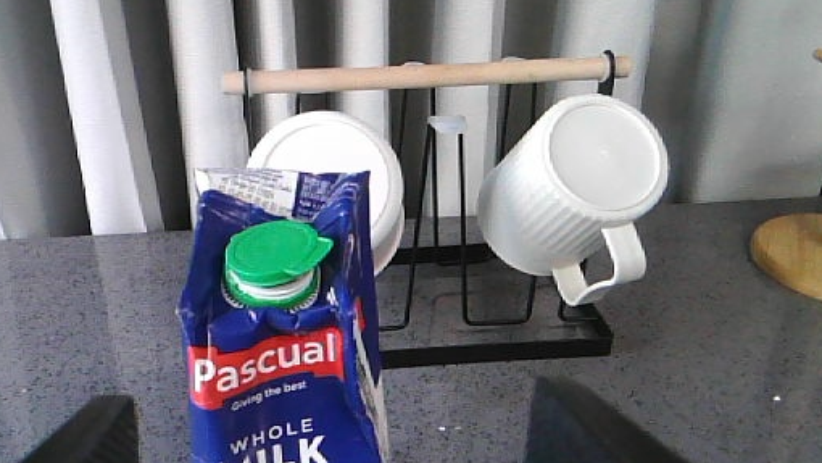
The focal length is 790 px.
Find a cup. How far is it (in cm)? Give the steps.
Location: (587, 170)
Opposite edges: (523, 270), (654, 128)
Size in pixels = √((654 − 523)² + (270 − 128)²) = 193 px
True size ≈ 11.2 cm
Distance = focal length × true size / size in pixels = 790 × 11.2 / 193 = 45.8 cm
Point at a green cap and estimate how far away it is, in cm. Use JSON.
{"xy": [268, 255], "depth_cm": 24.4}
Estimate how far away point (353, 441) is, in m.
0.258
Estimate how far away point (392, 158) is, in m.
0.422
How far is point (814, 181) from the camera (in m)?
0.703
